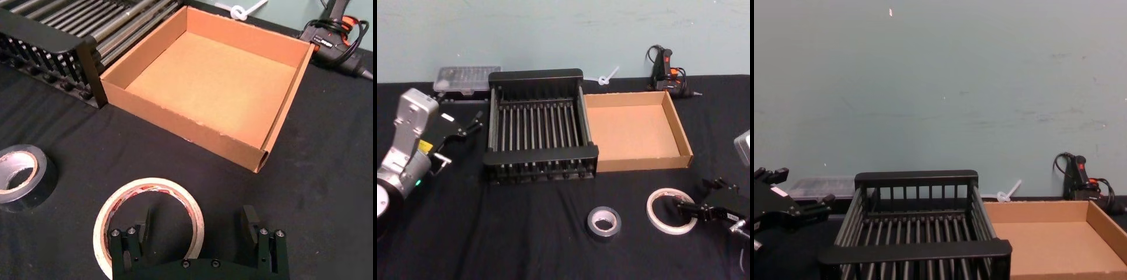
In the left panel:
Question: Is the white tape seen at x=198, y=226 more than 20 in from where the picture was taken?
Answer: no

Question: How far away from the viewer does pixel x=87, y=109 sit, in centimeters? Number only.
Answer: 28.2

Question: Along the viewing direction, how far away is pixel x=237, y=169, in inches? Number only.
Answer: 9.3

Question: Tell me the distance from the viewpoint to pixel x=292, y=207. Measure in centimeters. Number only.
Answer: 21.4

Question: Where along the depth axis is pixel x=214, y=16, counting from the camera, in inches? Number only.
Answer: 13.5

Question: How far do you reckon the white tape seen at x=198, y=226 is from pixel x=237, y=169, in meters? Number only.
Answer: 0.072

